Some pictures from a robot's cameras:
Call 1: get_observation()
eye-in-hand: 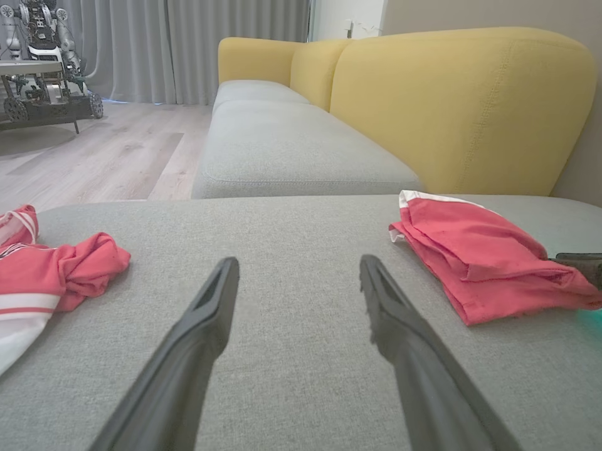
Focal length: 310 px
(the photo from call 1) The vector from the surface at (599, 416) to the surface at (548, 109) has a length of 0.685 m.
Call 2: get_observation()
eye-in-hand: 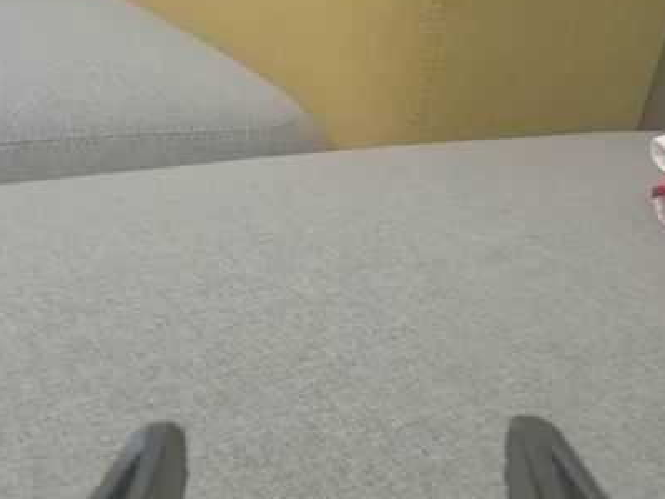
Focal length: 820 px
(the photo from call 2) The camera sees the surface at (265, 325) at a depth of 0.259 m.
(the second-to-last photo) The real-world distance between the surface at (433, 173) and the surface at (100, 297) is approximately 0.781 m.
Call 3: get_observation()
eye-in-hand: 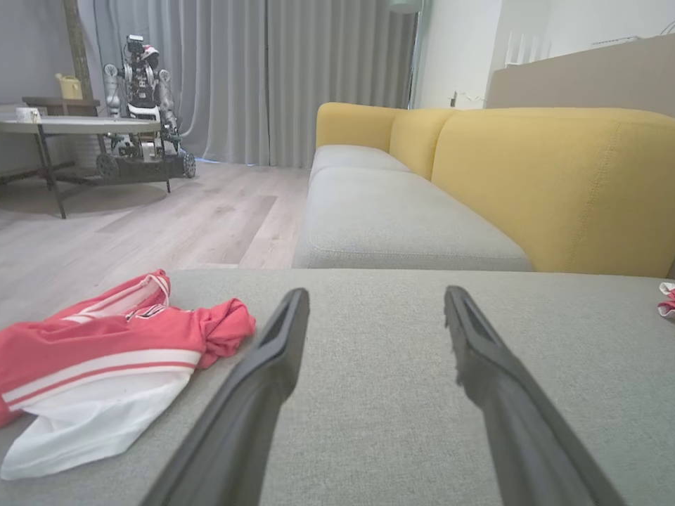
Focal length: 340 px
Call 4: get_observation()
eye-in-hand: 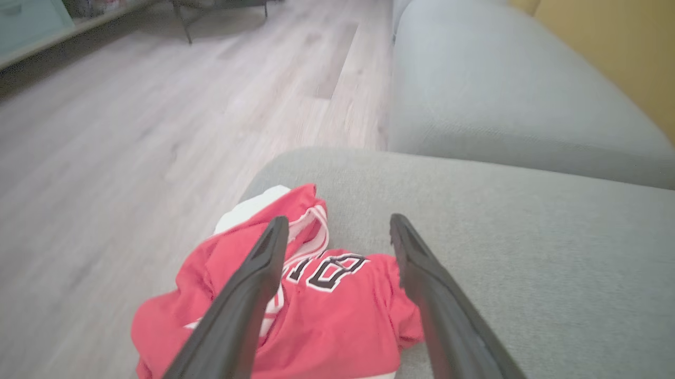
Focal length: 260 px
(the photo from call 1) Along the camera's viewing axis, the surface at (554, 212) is 0.537 m out.
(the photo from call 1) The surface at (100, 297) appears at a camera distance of 0.269 m.
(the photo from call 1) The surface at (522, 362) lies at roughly 0.244 m from the camera.
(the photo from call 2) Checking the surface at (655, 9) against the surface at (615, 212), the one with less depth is the surface at (615, 212).
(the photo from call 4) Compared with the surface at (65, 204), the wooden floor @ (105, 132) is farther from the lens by 0.234 m.
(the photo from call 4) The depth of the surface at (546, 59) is 0.663 m.
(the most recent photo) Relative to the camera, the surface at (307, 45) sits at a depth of 1.664 m.
